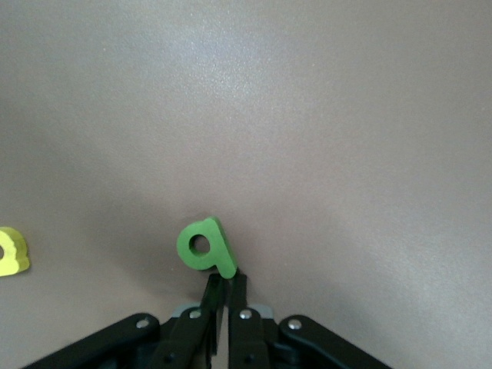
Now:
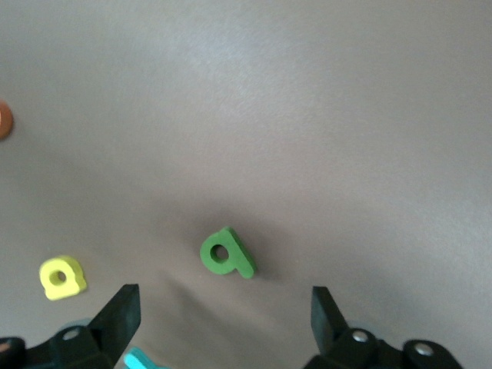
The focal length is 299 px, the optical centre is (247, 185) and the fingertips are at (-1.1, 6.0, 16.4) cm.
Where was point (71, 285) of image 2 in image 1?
[9, 263]
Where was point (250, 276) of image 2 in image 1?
[231, 276]
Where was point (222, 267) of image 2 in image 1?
[199, 261]
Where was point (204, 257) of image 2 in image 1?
[180, 247]
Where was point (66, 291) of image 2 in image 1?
[2, 270]
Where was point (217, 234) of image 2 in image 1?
[201, 223]
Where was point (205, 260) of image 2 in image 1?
[181, 251]
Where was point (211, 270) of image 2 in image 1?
[187, 263]
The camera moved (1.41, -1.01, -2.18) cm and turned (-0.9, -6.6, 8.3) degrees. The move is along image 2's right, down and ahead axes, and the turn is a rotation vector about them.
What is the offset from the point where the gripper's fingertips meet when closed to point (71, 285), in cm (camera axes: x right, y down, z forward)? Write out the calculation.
Same point in image 1: (9, 263)
Lens distortion: small
With the camera's turn undone = (9, 263) rotated by (0.9, 6.6, -8.3) degrees = (73, 281)
Parallax in y = 281 - 285 = -4 px, too small to triangulate
Estimated depth ≈ 18.6 cm
Right of the camera ≈ -11.2 cm
Down from the camera ≈ 6.3 cm
From the fingertips = (right, down, depth) - fingertips = (-11.2, 6.3, 18.6) - (-1.1, 6.0, 16.4) = (-10.1, 0.3, 2.2) cm
Between the fingers? no
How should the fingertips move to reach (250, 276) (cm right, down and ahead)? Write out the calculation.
Same point in image 1: (231, 276)
Lens distortion: small
With the camera's turn undone = (231, 276) rotated by (0.9, 6.6, -8.3) degrees = (278, 270)
Parallax in x = 278 - 250 = 28 px
Pixels from centre = 278 - 247 = 31 px
Depth = (focal length * move right - pixels from centre * move ahead) / parallax = (299 * 1.41 - 31 * (-2.18)) / 28 = (421.59 - (-67.58)) / 28 = 489.17 / 28 = 17.5 cm
Right of the camera = (x - centre x) * depth / focal length = (250 - 247) * 17.5 / 299 = 0.2 cm
Down from the camera = (y - centre y) * depth / focal length = (276 - 185) * 17.5 / 299 = 5.3 cm
From the fingertips = (right, down, depth) - fingertips = (0.2, 5.3, 17.5) - (-1.1, 6.0, 16.4) = (1.3, -0.7, 1.1) cm
Between the fingers? maybe
